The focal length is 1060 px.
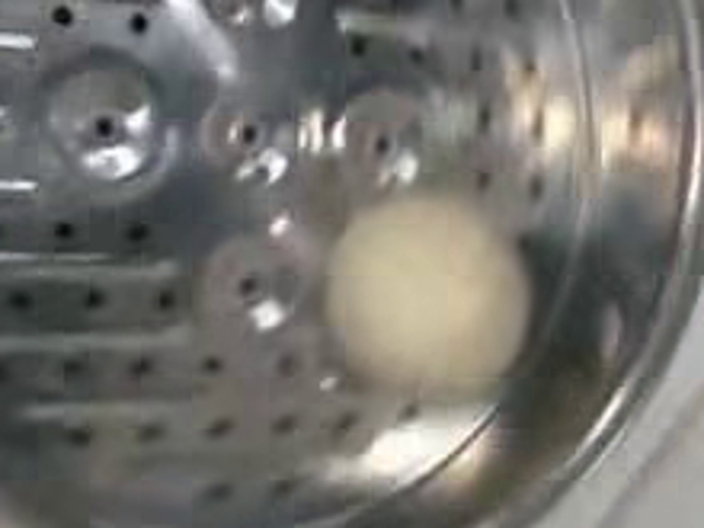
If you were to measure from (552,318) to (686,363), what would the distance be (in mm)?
280

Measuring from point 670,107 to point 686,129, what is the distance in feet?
0.035

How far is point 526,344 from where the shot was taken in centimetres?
37.7

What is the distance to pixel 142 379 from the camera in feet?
1.189

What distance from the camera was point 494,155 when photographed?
412 millimetres

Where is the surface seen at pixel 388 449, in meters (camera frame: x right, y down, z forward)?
(0.014, 0.069, 0.386)

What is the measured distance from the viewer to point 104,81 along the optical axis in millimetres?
358

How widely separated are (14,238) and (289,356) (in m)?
0.103

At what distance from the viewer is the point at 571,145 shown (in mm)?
418

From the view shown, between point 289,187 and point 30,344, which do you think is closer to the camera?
point 30,344

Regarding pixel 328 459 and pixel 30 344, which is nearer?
pixel 30 344

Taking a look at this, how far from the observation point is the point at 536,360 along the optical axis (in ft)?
1.228

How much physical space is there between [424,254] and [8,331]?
5.55 inches

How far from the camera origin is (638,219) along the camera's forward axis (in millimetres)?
381

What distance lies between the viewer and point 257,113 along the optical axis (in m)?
0.378

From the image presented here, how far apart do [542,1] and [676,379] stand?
0.953 ft

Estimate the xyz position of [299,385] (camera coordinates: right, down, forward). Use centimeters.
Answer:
(-1.9, 4.5, 38.4)

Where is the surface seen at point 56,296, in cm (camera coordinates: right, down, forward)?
(-9.8, 1.1, 35.2)

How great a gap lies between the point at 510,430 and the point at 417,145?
0.370ft

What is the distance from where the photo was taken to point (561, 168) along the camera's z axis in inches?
16.47
